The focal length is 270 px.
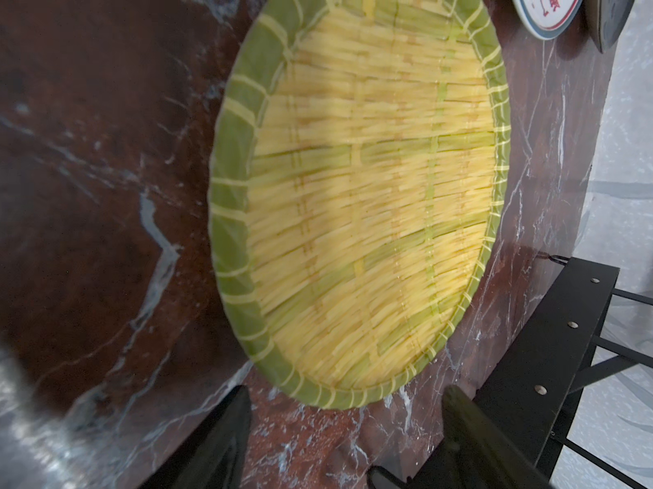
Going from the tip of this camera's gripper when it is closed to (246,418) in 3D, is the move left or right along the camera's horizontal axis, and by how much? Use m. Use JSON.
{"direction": "left", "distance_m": 0.034}

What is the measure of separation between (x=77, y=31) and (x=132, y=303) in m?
0.064

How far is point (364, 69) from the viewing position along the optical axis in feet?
0.319

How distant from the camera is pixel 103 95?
0.233 feet

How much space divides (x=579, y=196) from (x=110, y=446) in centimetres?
57.2

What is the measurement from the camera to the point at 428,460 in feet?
0.615

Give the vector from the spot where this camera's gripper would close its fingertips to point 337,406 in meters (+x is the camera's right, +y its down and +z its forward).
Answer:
(-0.002, 0.014, 0.021)

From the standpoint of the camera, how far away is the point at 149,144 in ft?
0.258

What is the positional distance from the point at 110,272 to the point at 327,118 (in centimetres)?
7.7

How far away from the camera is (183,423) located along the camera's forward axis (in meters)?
0.103

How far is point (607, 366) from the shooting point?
0.731 ft

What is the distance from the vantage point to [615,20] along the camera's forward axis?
0.273 meters

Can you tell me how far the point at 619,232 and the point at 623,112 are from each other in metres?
0.184

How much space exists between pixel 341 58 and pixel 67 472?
143mm

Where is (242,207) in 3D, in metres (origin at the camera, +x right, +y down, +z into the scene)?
(-0.022, -0.009, 0.074)

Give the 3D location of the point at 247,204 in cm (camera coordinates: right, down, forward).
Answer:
(-2.2, -1.0, 7.8)

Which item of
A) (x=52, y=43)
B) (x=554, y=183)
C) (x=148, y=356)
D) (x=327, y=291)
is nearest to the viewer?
(x=52, y=43)

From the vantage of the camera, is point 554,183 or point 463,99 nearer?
point 463,99

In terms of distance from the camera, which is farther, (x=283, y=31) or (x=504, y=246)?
(x=504, y=246)

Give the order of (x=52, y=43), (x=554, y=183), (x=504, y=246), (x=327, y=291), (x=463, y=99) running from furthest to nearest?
(x=554, y=183), (x=504, y=246), (x=463, y=99), (x=327, y=291), (x=52, y=43)

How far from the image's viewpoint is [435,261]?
0.529 ft

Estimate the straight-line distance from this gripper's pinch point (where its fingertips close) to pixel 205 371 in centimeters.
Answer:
5.2

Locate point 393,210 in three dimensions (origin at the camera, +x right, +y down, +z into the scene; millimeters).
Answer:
(33, -15, 132)

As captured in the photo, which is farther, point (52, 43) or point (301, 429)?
point (301, 429)

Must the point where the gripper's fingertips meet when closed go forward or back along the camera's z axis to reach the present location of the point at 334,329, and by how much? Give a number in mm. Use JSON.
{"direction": "forward", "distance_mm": 21}

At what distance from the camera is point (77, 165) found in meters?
0.071

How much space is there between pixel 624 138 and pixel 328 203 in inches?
22.39
